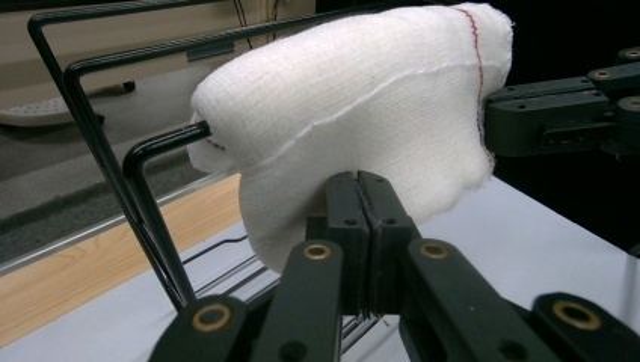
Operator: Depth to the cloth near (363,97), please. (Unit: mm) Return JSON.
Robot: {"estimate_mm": 115}
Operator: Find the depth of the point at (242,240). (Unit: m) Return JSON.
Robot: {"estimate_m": 0.38}
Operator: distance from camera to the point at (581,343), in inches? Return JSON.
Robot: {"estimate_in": 2}
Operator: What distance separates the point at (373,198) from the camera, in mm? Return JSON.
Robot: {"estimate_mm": 89}
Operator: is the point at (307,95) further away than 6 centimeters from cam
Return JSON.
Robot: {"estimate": true}
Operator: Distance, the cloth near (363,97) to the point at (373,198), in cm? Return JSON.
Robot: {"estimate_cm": 4}
